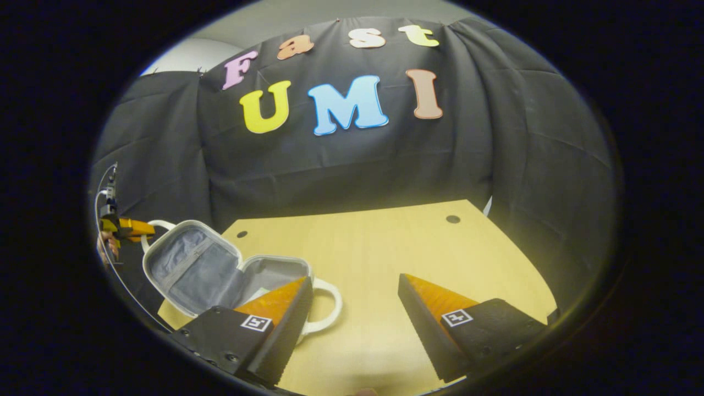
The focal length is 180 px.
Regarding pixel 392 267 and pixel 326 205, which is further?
pixel 326 205

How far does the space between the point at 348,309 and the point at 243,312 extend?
0.298 m

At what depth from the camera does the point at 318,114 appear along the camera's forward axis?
67.3cm

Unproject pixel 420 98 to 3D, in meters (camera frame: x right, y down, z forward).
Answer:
(0.296, -0.519, 0.595)

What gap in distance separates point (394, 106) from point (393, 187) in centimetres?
41.6

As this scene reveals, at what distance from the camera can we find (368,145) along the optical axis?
2.340ft

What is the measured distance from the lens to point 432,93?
0.577m

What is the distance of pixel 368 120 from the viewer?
0.669 meters

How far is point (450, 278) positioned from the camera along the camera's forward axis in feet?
1.091

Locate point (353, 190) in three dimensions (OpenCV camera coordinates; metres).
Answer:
(0.005, -0.063, 0.801)

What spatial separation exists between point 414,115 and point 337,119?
334 millimetres

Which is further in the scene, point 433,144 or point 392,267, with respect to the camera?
point 433,144

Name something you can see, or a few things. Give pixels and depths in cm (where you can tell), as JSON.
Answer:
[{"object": "cable", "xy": [96, 202]}, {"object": "light wooden table", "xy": [385, 247], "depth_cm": 47.9}, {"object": "small white suitcase", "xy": [165, 275]}]

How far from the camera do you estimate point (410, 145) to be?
69.6 cm

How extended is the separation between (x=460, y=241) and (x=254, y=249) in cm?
67.1

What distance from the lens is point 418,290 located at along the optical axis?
4.40 inches

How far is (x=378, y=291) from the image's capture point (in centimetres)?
34.4

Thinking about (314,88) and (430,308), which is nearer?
(430,308)
